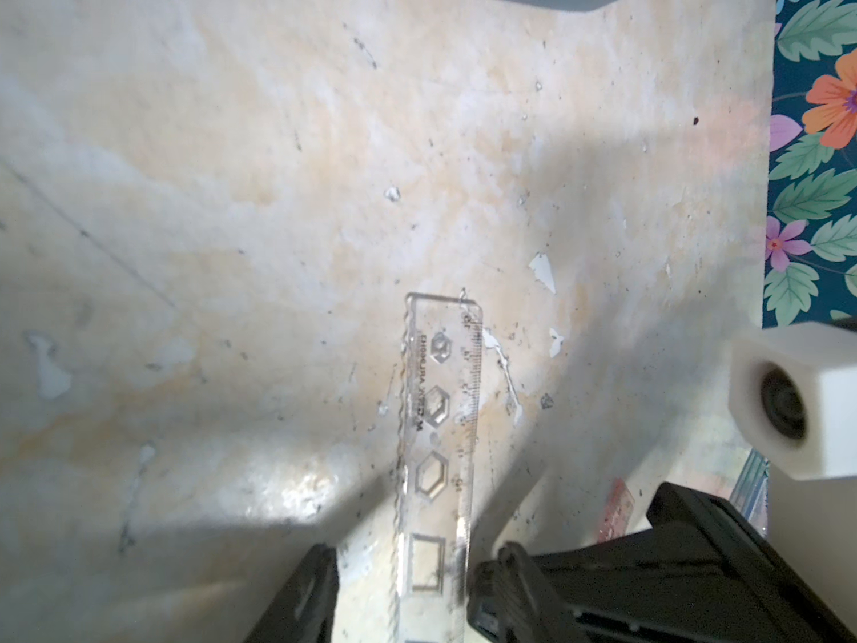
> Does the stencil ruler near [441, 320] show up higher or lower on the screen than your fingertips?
higher
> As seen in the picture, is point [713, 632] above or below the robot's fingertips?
below
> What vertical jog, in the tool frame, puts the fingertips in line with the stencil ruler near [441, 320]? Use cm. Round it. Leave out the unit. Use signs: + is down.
-5
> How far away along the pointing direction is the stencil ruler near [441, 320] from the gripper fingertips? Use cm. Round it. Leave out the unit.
4
